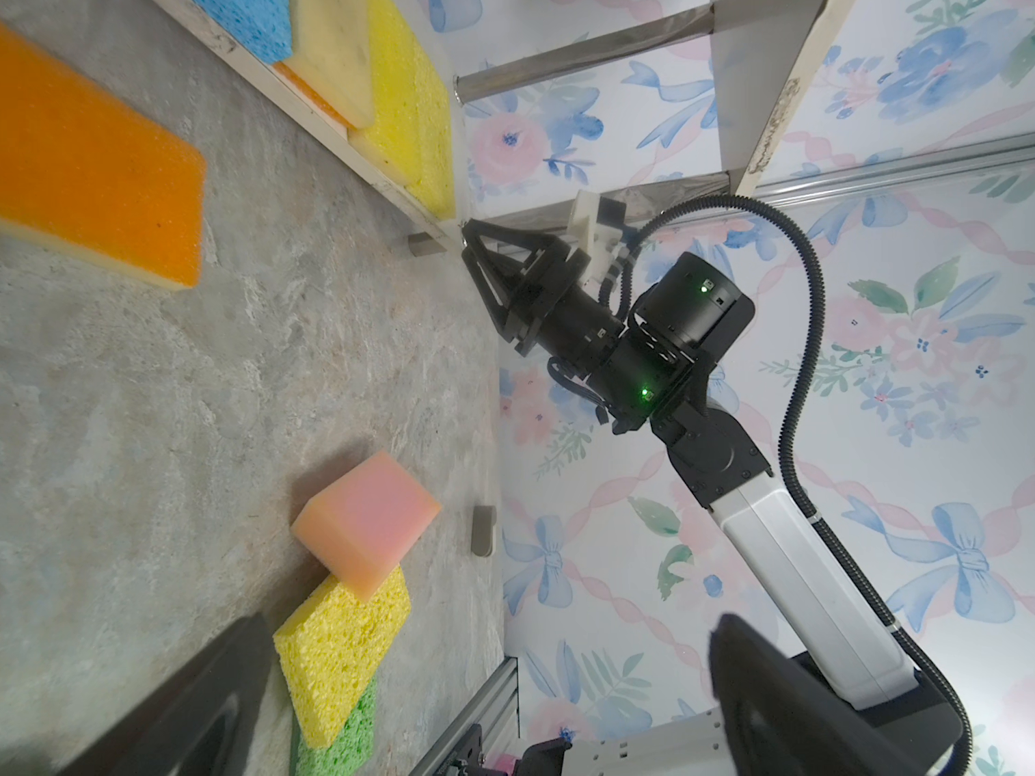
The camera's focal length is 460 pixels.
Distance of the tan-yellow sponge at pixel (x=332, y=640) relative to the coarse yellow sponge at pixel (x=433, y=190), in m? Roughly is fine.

Around 0.33 metres, point to point.

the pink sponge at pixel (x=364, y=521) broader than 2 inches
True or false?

true

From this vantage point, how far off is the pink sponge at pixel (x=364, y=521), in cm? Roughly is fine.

It's about 32 centimetres away.

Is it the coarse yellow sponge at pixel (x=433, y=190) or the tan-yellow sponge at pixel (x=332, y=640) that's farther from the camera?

The coarse yellow sponge is the farther one.

